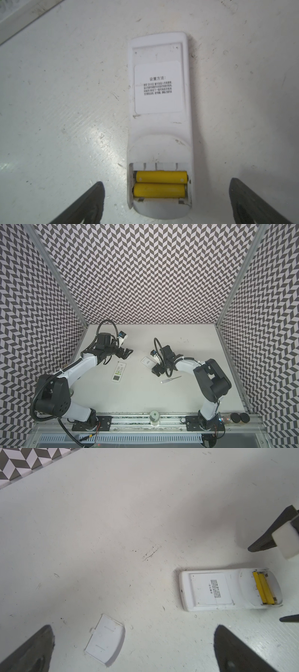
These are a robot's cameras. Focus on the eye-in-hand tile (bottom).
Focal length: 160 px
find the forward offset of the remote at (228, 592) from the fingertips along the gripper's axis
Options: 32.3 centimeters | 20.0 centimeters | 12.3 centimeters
12.3 centimeters
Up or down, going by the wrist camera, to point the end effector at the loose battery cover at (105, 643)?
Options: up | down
down
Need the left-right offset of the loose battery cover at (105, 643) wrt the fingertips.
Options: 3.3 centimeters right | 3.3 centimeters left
3.3 centimeters left
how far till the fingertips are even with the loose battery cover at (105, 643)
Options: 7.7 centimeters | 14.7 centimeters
7.7 centimeters
